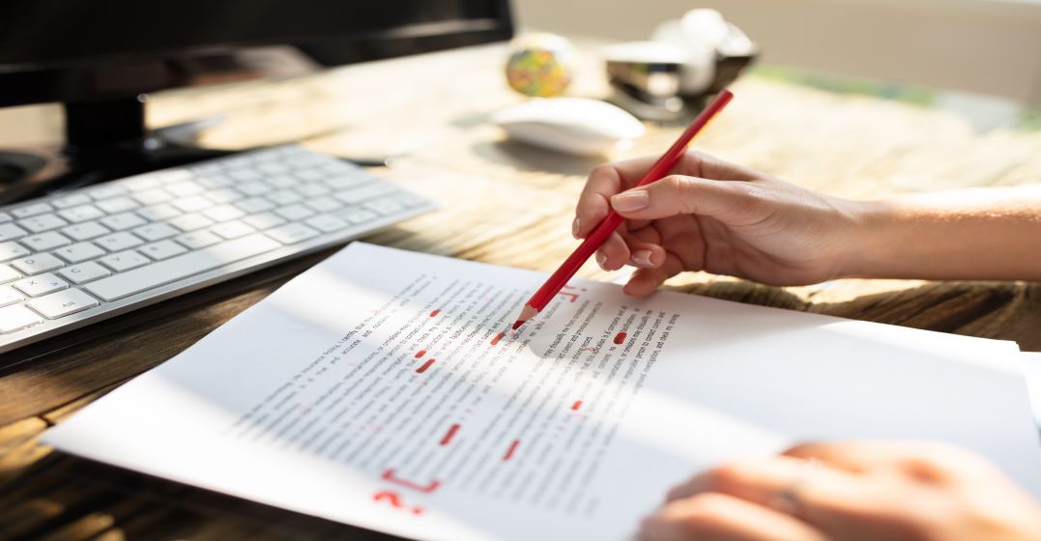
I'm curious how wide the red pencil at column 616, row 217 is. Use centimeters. The true width of the red pencil at column 616, row 217 is 0.7 centimeters.
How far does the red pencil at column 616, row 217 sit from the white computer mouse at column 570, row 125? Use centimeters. Straight-line distance, the white computer mouse at column 570, row 125 to the red pencil at column 616, row 217: 21.2 centimeters.
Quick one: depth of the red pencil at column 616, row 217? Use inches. From the viewpoint of this photo, the red pencil at column 616, row 217 is 21.3 inches away.
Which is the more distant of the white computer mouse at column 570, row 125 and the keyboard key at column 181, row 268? From the camera's viewpoint, the farther of the white computer mouse at column 570, row 125 and the keyboard key at column 181, row 268 is the white computer mouse.
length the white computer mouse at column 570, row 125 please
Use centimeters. The true length of the white computer mouse at column 570, row 125, not its pixel size, is 10.0 centimeters.
